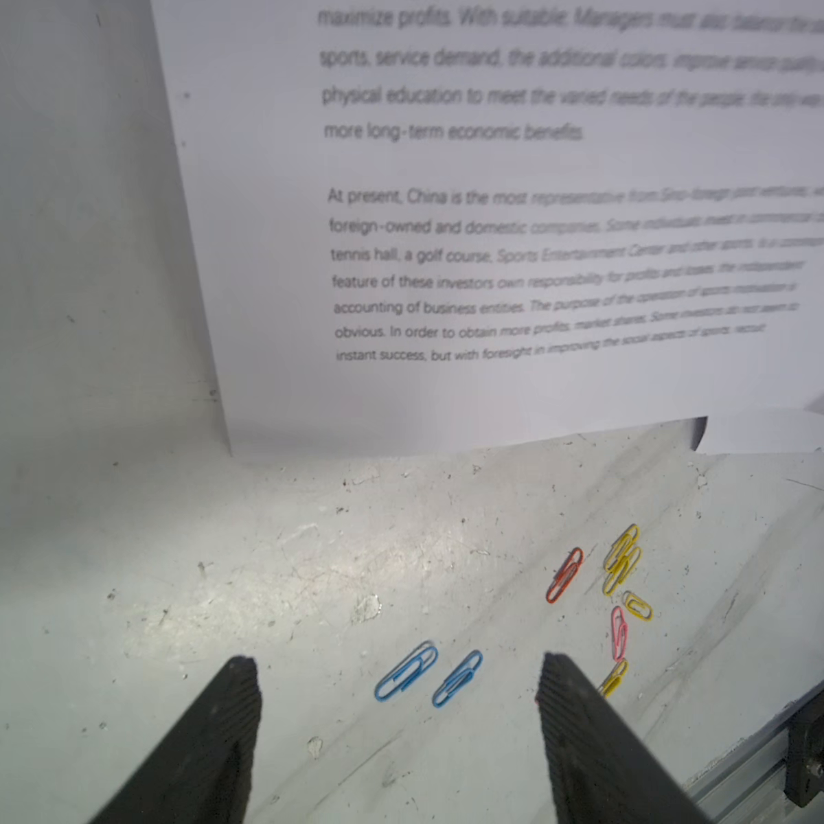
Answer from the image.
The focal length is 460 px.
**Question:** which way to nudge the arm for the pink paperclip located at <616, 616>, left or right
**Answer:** right

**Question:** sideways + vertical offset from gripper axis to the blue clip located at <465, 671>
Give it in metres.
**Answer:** right 0.034, then down 0.092

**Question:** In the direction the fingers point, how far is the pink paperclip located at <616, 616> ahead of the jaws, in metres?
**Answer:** 0.107

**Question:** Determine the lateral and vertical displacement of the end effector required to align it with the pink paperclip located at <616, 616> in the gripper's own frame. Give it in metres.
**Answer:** right 0.119, then down 0.107

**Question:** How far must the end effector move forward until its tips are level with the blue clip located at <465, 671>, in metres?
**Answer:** 0.067

